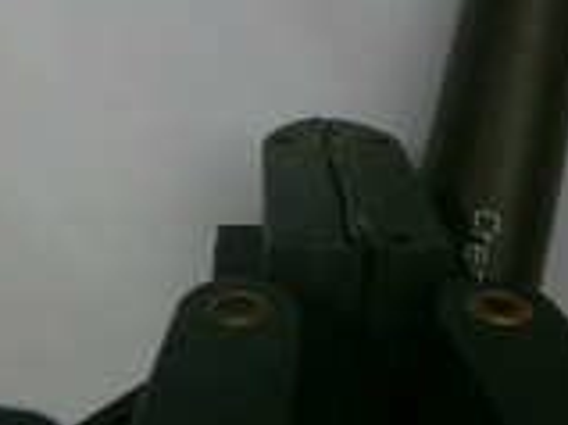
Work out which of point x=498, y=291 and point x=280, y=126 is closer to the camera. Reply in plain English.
Point x=498, y=291 is the nearer one.
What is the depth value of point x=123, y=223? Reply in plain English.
Roughly 11.9 centimeters from the viewpoint.
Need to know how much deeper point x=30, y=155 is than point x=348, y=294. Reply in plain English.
4.4 centimeters behind.
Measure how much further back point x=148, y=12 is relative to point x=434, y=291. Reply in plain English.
That's about 4.7 centimeters.
